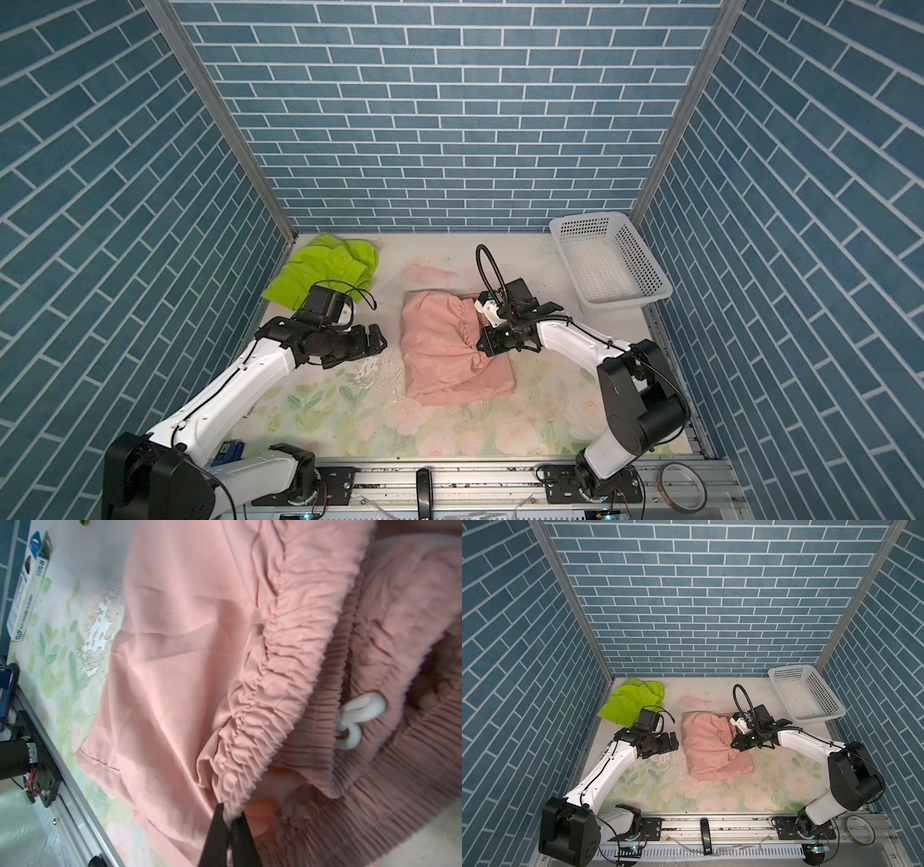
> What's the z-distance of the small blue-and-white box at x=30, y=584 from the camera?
0.359 metres.
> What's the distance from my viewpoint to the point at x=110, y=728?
0.177 metres.
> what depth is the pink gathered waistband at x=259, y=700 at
0.086 metres.
